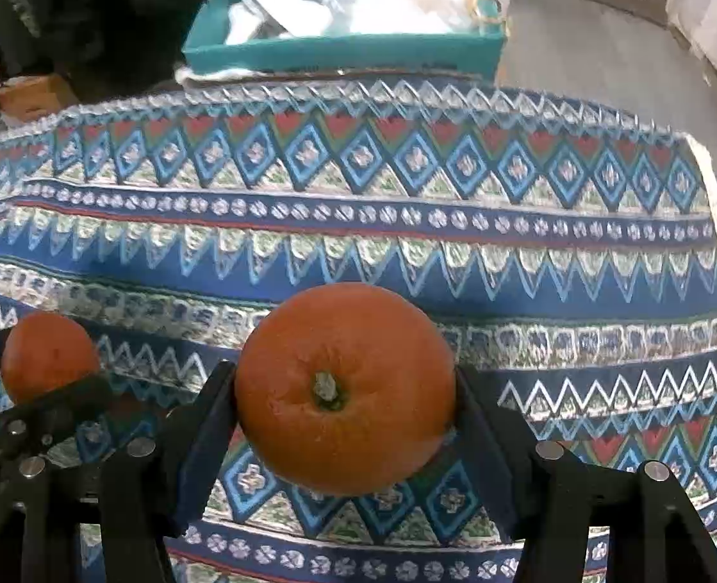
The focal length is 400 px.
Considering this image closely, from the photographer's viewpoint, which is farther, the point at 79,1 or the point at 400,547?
the point at 79,1

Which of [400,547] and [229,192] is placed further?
[229,192]

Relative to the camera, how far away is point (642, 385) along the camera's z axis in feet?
0.620

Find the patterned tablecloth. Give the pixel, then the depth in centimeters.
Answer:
(362, 235), 24.2 centimeters

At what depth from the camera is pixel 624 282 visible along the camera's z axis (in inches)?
8.52

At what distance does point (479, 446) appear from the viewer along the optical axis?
0.086 meters

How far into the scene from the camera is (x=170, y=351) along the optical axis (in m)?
0.218

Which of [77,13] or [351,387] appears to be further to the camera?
[77,13]

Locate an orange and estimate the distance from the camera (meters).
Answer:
(346, 389), 0.090 meters

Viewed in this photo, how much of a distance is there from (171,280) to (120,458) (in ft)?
0.612

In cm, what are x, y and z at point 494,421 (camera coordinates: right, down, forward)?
(3.2, 3.1, 8.6)

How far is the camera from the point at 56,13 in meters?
0.321

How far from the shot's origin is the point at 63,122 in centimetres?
26.4

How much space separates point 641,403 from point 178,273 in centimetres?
30.0

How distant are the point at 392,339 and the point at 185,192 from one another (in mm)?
221

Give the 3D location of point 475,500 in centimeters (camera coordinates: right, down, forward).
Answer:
(6.2, 11.1, 18.2)

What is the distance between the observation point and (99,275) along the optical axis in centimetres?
23.2

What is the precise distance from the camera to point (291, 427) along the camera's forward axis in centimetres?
8.9

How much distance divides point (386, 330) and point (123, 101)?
1.071 ft
